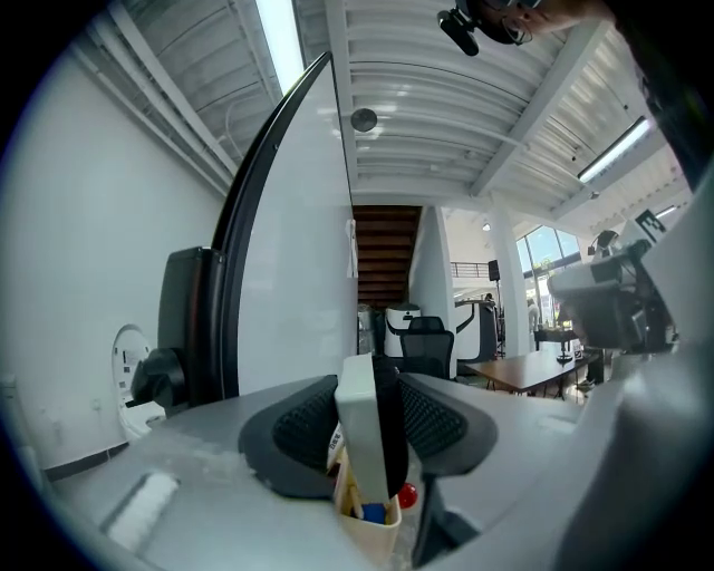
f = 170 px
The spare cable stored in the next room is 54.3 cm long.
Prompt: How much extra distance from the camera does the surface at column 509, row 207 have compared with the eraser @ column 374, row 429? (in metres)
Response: 1.76

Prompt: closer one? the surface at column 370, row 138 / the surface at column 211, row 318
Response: surface at column 211, row 318

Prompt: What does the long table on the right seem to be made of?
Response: Its brown top seems to be made of wood.

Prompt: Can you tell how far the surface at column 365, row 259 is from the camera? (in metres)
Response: 2.99

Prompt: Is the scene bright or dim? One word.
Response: Bright

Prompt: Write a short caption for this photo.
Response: A gripper holds a pale block above a small container beside a whiteboard in a white, high-ceilinged room.

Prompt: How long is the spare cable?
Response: 54.3 cm

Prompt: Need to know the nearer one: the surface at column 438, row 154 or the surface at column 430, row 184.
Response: surface at column 438, row 154

